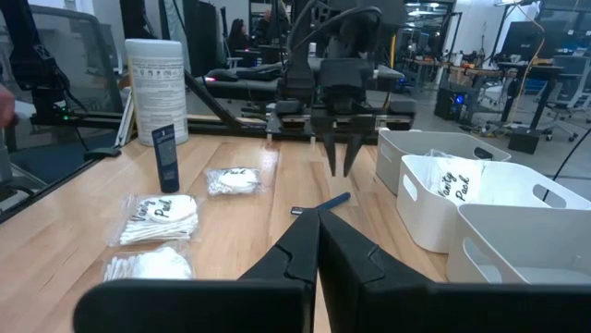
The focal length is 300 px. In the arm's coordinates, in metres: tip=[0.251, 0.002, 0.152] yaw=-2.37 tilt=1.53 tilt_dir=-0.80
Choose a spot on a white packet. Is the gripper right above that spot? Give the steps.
White packet: pixel (236, 180)
Spot straight below the gripper: below the picture
Error right in the picture ~ -0.092 m
Error up in the picture ~ 0.333 m
Picture right, in the arm's axes = (cos(yaw), sin(yaw)) = (cos(-2.37), sin(-2.37)) = (-0.717, -0.697)
Picture up, in the arm's axes = (-sin(yaw), cos(yaw)) = (0.697, -0.717)
Move = error right * picture right + error up * picture up = -0.092 * (-0.717, -0.697) + 0.333 * (0.697, -0.717) = (0.298, -0.175) m
Target = tip + move = (0.251, 0.002) + (0.298, -0.175) = (0.549, -0.173) m
Distance to move = sqrt(0.298**2 + (-0.175)**2) = 0.346 m
Lined up (within 0.02 m)? 0.346 >= 0.02, so no
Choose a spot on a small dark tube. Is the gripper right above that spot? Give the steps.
Small dark tube: pixel (162, 134)
Spot straight below the gripper: below the picture
Error right in the picture ~ -0.197 m
Error up in the picture ~ 0.323 m
Picture right, in the arm's axes = (cos(yaw), sin(yaw)) = (cos(-2.37), sin(-2.37)) = (-0.717, -0.697)
Picture up, in the arm's axes = (-sin(yaw), cos(yaw)) = (0.697, -0.717)
Move = error right * picture right + error up * picture up = -0.197 * (-0.717, -0.697) + 0.323 * (0.697, -0.717) = (0.366, -0.094) m
Target = tip + move = (0.251, 0.002) + (0.366, -0.094) = (0.617, -0.092) m
Distance to move = sqrt(0.366**2 + (-0.094)**2) = 0.378 m
Lined up (within 0.02 m)? 0.378 >= 0.02, so no
